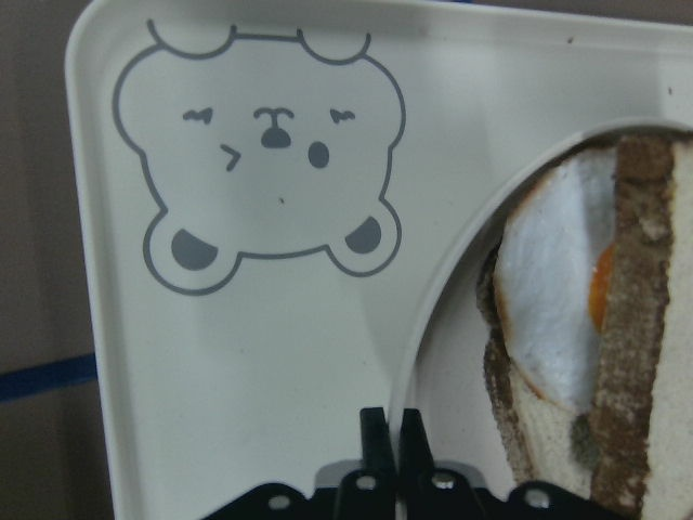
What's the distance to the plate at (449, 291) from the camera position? 184 millimetres.
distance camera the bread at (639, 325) 156 millimetres.
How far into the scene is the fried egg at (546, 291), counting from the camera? 169 millimetres.
